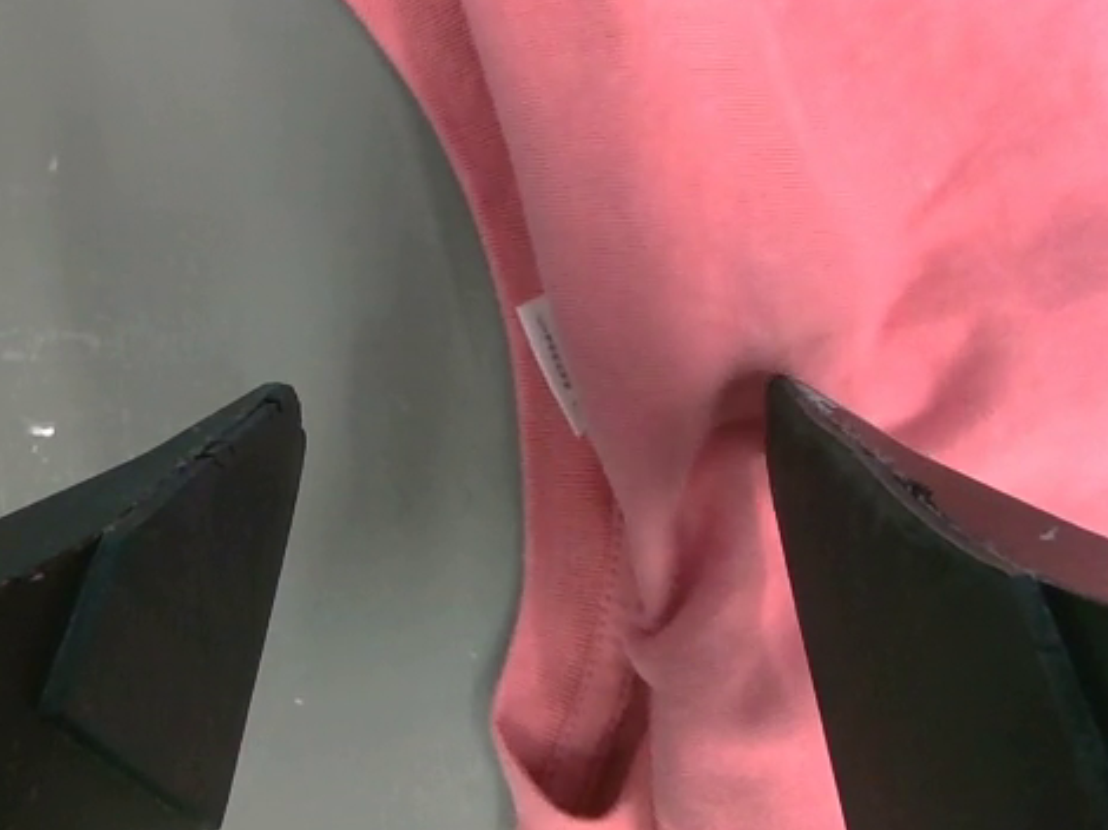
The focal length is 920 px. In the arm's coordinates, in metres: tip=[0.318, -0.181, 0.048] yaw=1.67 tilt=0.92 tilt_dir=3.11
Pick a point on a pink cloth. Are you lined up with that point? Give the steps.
Pink cloth: at (828, 48)
Going straight down, the gripper lands at: (507, 393)
Error right in the picture ~ 0.052 m
Error up in the picture ~ 0.060 m
Picture right, in the arm's axes = (cos(yaw), sin(yaw)) = (cos(1.67), sin(1.67)) = (-0.099, 0.995)
Picture up, in the arm's axes = (-sin(yaw), cos(yaw)) = (-0.995, -0.099)
Move = error right * picture right + error up * picture up = 0.052 * (-0.099, 0.995) + 0.060 * (-0.995, -0.099) = (-0.065, 0.046) m
Goal = tip + move = (0.318, -0.181) + (-0.065, 0.046) = (0.253, -0.135) m
Distance to move = sqrt((-0.065)**2 + 0.046**2) = 0.080 m
Lined up (within 0.02 m)? 0.080 >= 0.02, so no
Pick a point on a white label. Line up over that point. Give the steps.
White label: at (536, 314)
Going straight down, the gripper lands at: (507, 393)
Error right in the picture ~ 0.003 m
Error up in the picture ~ 0.015 m
Picture right, in the arm's axes = (cos(yaw), sin(yaw)) = (cos(1.67), sin(1.67)) = (-0.099, 0.995)
Picture up, in the arm's axes = (-sin(yaw), cos(yaw)) = (-0.995, -0.099)
Move = error right * picture right + error up * picture up = 0.003 * (-0.099, 0.995) + 0.015 * (-0.995, -0.099) = (-0.015, 0.002) m
Goal = tip + move = (0.318, -0.181) + (-0.015, 0.002) = (0.303, -0.179) m
Distance to move = sqrt((-0.015)**2 + 0.002**2) = 0.015 m
Lined up before the move (within 0.02 m)? 0.015 < 0.02, so yes
